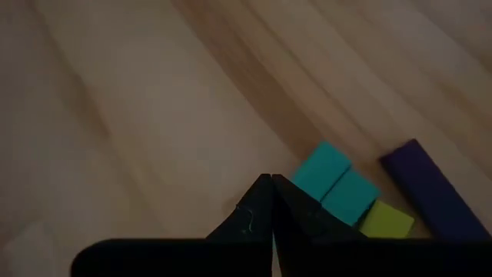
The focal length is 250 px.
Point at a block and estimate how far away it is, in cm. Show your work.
Pixel: (338, 188)
Edges: (335, 185), (366, 209)
Apparent span = √((366 - 335)² + (209 - 185)²) = 39 px
Real span ≈ 2.3 cm
Distance = focal length · real span / apparent span = 250 · 2.3 / 39 = 14.7 cm
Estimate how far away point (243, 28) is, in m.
0.201
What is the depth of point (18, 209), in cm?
21.1
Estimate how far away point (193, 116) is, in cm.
19.7
